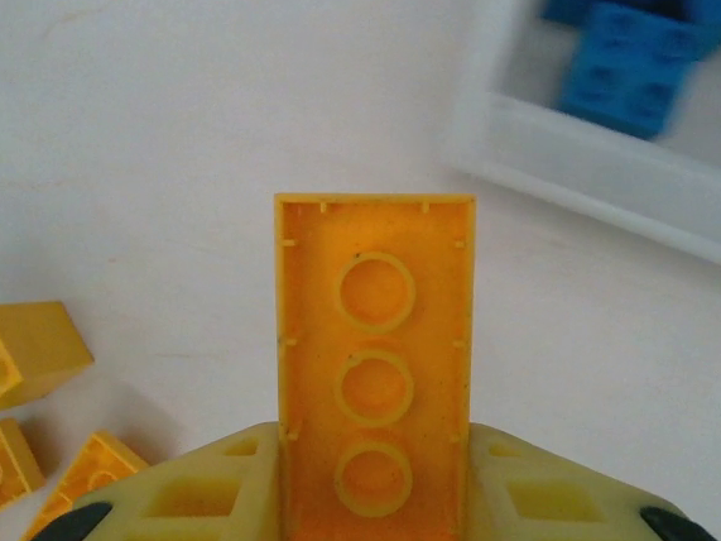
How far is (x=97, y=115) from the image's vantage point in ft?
0.708

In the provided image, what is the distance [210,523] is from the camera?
60mm

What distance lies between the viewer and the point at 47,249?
0.219 meters

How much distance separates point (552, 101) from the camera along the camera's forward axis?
0.184 meters

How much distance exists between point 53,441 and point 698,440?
0.857ft

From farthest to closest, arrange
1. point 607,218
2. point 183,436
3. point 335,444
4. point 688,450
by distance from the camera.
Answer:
point 183,436 > point 688,450 > point 607,218 > point 335,444

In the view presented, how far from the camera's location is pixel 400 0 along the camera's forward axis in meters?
0.195

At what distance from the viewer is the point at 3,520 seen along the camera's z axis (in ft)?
0.725

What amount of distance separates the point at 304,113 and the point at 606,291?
135 mm

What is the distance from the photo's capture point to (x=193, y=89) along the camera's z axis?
0.685ft

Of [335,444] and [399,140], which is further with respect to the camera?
[399,140]

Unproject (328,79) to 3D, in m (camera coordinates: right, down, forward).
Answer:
(-0.013, -0.077, 0.199)

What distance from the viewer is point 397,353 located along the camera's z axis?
0.257 ft

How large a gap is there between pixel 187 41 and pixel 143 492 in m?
0.195

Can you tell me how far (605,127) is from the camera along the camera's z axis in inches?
5.83

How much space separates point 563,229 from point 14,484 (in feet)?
0.774

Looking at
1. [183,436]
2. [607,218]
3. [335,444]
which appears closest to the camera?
[335,444]

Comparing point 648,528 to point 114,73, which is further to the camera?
point 114,73

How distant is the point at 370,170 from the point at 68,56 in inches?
5.69

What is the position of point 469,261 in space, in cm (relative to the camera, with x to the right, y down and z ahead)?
(1.7, -0.1, 7.7)

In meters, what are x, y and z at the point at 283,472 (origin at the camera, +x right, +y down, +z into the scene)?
(-0.011, 0.030, 0.073)

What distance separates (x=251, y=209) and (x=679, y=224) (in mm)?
152

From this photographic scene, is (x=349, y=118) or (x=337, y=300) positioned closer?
(x=337, y=300)
